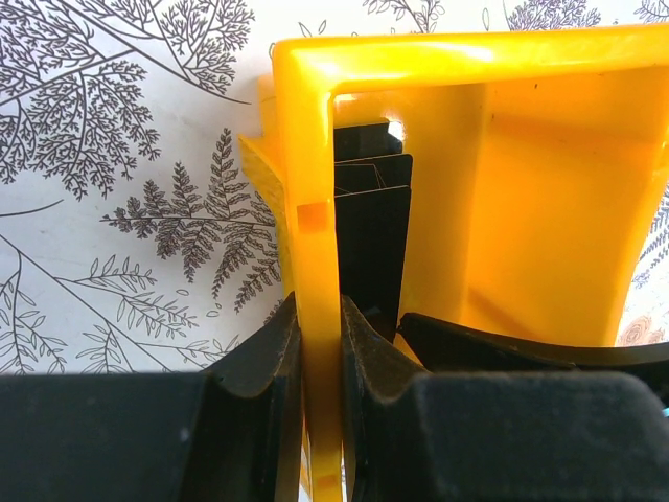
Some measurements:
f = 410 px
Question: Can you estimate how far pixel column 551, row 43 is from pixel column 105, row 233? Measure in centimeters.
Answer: 14.6 centimeters

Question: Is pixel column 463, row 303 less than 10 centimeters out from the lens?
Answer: no

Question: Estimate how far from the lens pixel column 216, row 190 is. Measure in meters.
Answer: 0.156 meters

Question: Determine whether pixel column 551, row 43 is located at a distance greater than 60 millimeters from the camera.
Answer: yes

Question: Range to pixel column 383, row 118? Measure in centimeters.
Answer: 16.5 centimeters

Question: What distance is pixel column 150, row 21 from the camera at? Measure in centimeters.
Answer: 12.7 centimeters

